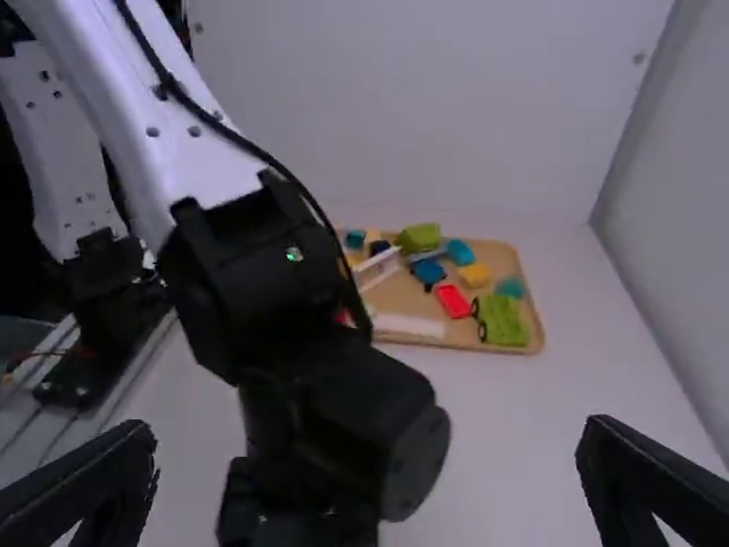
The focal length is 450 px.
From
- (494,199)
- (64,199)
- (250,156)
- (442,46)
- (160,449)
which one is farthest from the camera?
(494,199)

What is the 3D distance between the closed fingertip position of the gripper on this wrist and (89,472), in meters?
0.051

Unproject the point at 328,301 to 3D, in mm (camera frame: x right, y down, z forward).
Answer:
(-19, 12, 232)

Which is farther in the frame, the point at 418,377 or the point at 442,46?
the point at 442,46

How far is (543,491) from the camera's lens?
449 millimetres

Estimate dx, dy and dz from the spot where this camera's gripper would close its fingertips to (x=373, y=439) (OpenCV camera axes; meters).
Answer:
(0.002, 0.030, 0.086)

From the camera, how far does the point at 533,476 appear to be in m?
0.461

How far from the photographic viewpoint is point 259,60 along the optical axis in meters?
0.787

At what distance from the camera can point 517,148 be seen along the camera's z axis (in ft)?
2.716

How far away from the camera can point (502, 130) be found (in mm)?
812

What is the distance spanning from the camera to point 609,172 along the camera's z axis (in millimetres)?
840

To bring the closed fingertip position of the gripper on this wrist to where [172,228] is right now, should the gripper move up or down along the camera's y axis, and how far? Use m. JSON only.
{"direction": "up", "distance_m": 0.057}

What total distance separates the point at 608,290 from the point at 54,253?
0.754 meters

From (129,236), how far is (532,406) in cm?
48.3

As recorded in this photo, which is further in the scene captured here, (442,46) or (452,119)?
(452,119)

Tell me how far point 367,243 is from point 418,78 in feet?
0.988

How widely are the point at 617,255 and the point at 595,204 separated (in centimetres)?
12.5

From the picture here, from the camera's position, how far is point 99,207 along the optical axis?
0.392 metres

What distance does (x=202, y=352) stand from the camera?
0.733ft

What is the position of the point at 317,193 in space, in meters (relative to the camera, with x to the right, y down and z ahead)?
(-0.101, -0.179, 0.933)

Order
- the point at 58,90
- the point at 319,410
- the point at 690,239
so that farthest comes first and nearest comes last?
the point at 690,239
the point at 58,90
the point at 319,410

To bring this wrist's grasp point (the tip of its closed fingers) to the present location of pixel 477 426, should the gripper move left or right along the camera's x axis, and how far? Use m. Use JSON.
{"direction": "right", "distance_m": 0.126}

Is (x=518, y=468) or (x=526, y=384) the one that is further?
(x=526, y=384)

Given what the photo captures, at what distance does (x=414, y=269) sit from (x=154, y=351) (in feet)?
1.280

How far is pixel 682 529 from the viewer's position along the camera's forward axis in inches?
2.57

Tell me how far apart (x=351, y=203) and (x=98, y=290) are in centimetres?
55.7

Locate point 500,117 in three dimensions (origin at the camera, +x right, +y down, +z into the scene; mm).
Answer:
(242, -289, 799)
